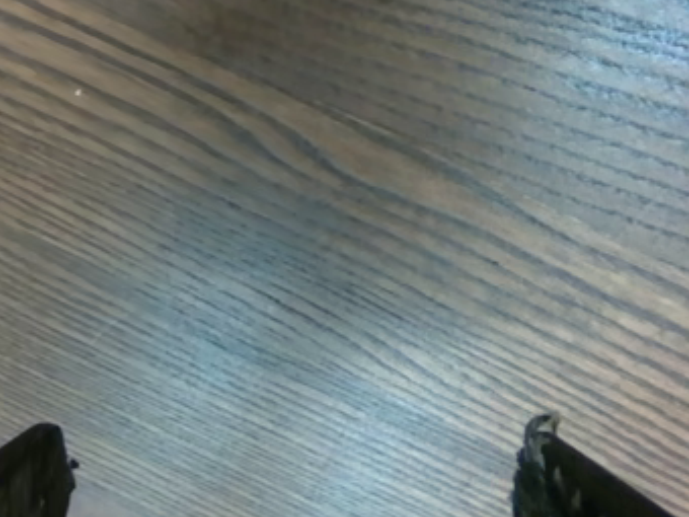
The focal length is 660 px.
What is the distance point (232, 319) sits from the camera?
0.194 m

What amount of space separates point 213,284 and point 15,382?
8.3cm

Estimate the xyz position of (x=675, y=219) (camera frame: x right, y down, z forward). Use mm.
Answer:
(81, -10, 167)

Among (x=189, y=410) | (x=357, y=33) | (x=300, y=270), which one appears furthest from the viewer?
(x=189, y=410)

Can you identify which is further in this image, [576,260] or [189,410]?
[189,410]

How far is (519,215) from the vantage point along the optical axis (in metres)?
0.171

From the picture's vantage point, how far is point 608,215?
16.9cm

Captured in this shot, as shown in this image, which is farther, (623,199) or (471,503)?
(471,503)

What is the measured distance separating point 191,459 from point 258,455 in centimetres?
2.4

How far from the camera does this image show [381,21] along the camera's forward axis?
6.10 inches

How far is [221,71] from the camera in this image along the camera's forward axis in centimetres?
16.4

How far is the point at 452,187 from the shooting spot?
0.558ft

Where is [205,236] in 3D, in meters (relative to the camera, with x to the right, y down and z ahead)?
(-0.039, -0.006, 0.184)

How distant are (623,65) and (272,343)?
4.63 inches

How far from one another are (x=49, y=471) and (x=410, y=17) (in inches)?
4.80

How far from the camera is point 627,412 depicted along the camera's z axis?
0.627ft

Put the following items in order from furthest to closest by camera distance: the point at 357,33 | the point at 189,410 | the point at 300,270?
the point at 189,410
the point at 300,270
the point at 357,33

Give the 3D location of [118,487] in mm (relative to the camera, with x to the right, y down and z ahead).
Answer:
(-79, 80, 228)

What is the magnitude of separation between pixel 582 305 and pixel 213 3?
123mm

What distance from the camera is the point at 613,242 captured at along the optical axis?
0.171m

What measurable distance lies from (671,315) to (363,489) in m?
0.105

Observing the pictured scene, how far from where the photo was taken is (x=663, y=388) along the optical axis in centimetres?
18.7

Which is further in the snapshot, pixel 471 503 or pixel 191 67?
pixel 471 503
